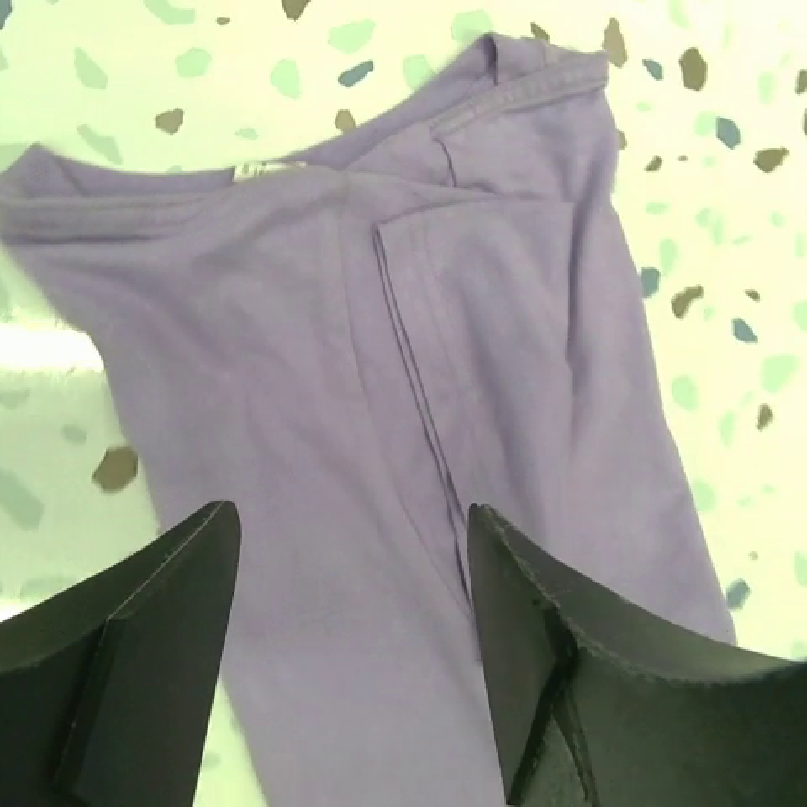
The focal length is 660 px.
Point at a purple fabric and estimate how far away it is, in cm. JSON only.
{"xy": [370, 340], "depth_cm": 26.6}
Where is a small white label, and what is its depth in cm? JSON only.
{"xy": [251, 168], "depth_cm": 25.0}
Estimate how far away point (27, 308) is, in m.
0.235
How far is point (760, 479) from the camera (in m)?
0.314
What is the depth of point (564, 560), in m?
0.291
